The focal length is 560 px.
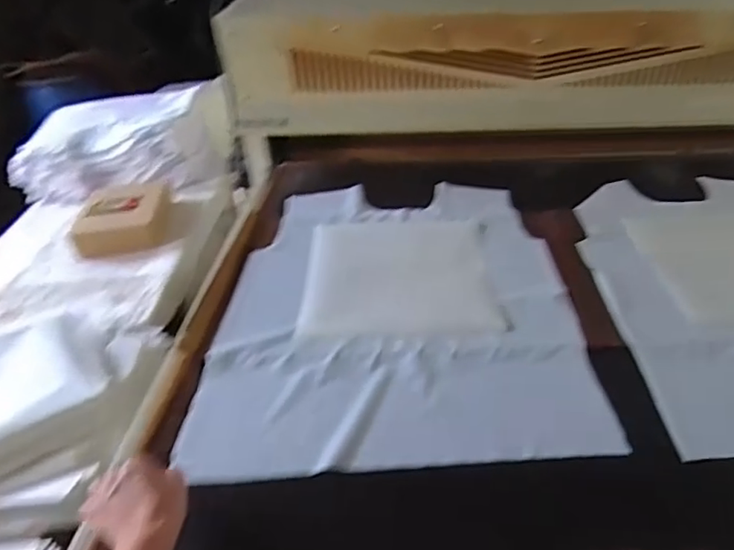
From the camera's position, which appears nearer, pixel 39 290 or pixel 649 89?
pixel 649 89

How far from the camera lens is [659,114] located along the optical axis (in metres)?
1.32

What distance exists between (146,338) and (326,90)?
2.153ft

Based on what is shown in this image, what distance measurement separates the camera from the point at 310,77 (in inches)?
50.98

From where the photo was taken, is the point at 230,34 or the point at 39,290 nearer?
the point at 230,34

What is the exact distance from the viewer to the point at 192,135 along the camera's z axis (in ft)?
6.45

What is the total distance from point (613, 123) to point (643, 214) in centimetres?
42.8

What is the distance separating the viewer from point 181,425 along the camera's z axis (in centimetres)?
73.6

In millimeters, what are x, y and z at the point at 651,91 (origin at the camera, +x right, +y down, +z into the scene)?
(692, -446, 1289)

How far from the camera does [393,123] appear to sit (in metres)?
1.30

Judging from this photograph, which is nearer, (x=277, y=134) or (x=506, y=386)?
(x=506, y=386)

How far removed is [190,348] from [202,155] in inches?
46.70

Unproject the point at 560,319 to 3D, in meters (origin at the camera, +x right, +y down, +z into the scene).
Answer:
(0.295, 0.067, 0.821)

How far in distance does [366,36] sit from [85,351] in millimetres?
839

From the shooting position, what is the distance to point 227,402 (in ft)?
2.50

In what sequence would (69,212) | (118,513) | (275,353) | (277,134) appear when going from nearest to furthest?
(118,513) < (275,353) < (277,134) < (69,212)

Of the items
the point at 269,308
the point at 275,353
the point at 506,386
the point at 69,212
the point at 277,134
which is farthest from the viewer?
the point at 69,212

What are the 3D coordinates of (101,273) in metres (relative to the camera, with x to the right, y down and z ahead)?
(-0.657, -0.002, 1.513)

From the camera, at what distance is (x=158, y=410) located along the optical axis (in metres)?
0.77

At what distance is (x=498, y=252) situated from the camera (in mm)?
1000

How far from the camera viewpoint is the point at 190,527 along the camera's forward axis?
67.1 centimetres

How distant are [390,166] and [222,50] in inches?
17.66

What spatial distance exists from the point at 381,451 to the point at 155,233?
118.1 cm
